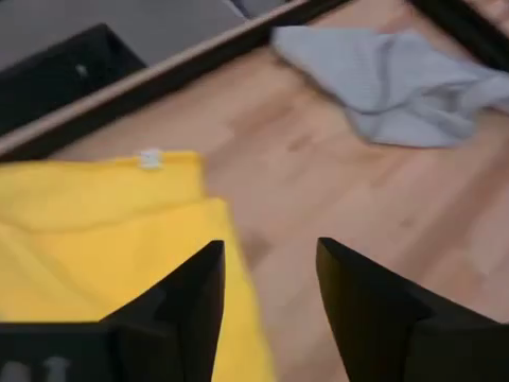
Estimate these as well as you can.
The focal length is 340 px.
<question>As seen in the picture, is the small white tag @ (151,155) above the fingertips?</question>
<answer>Yes.</answer>
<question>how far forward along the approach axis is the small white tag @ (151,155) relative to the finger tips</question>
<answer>Looks like 0.267 metres.</answer>
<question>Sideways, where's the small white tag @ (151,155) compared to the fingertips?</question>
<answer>0.105 metres to the left, roughly.</answer>
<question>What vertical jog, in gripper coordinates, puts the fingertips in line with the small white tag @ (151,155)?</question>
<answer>The gripper should go 0.032 metres down.</answer>
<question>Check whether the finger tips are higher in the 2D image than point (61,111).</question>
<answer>No.</answer>
